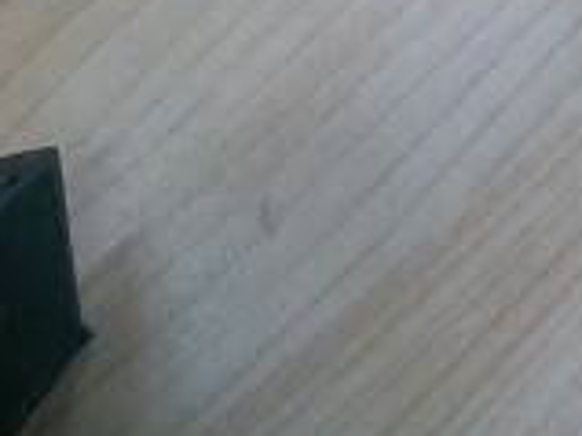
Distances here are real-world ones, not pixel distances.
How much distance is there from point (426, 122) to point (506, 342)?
0.101 ft

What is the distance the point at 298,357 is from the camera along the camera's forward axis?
9.7cm

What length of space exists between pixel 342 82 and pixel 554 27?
0.104ft

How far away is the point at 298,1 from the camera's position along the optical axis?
114mm

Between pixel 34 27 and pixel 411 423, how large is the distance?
0.249ft

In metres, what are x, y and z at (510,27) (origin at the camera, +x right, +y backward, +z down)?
(0.031, -0.109, -0.027)

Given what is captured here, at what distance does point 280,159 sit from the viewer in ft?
0.35

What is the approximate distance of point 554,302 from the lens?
0.314ft

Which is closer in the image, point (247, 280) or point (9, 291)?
point (9, 291)

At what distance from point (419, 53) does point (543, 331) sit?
0.04 m

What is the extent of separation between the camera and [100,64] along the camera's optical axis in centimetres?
11.4

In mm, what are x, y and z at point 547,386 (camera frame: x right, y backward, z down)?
(30, -92, 20)

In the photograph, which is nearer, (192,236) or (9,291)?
(9,291)

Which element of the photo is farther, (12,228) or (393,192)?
(393,192)

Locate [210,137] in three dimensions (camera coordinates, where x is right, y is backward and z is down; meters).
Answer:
(-0.010, -0.108, -0.011)

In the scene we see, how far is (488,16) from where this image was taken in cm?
11.0

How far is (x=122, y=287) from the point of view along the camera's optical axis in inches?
4.02

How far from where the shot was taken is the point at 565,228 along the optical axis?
99 mm

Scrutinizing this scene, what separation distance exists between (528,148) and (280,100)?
0.112 feet

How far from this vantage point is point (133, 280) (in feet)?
0.34

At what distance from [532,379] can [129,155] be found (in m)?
0.06
